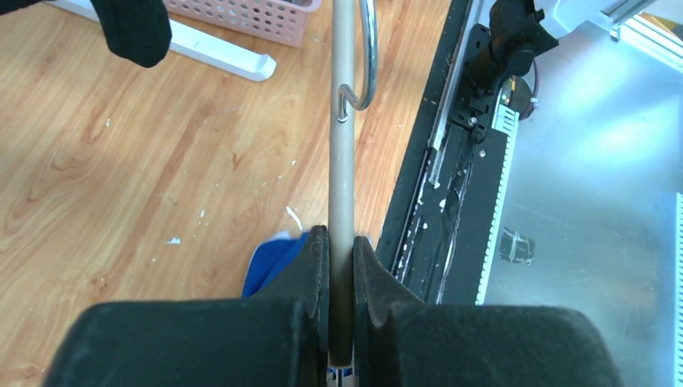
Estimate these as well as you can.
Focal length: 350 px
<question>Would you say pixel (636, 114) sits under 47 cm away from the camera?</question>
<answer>No.</answer>
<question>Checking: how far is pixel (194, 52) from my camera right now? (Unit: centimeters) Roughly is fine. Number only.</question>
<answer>43</answer>
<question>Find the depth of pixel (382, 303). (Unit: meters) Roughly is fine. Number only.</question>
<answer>0.08</answer>
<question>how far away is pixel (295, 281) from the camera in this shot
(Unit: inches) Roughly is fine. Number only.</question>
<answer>4</answer>
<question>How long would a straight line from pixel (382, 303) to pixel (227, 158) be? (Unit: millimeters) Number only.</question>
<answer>387</answer>
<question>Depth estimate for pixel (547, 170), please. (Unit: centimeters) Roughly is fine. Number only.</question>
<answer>55</answer>
